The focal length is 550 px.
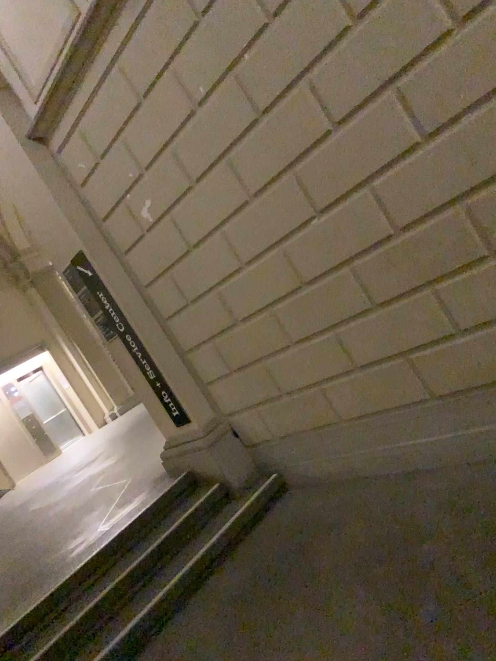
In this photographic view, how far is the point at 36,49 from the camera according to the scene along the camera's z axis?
3.60m

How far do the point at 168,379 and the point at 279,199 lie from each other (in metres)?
1.76

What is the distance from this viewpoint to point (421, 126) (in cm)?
226

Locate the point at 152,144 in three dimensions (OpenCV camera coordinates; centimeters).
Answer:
(-56, -107, 329)

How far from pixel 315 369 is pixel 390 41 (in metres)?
1.76

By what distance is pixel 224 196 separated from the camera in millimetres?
3105

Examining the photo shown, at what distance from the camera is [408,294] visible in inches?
104

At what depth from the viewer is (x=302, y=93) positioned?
2525 mm

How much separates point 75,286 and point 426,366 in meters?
2.75

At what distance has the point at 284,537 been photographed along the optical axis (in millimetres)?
3209

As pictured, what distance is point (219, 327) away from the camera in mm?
3631

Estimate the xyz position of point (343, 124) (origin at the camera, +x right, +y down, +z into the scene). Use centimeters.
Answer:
(44, -90, 246)

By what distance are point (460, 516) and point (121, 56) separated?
2982 millimetres

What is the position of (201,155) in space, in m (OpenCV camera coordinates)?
(-0.25, -0.95, 3.08)

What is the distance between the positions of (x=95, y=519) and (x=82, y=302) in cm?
181

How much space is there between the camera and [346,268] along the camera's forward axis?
281 cm

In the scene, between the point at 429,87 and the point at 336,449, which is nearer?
the point at 429,87

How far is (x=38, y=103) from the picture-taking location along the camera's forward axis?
3.76m

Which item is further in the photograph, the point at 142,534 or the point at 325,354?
the point at 142,534

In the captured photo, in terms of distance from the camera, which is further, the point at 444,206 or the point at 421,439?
the point at 421,439

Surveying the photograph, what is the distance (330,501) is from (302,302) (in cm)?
122

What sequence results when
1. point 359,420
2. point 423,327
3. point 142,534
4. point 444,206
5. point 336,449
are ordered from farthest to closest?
point 142,534 → point 336,449 → point 359,420 → point 423,327 → point 444,206

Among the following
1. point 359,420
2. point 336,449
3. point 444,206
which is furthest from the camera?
point 336,449
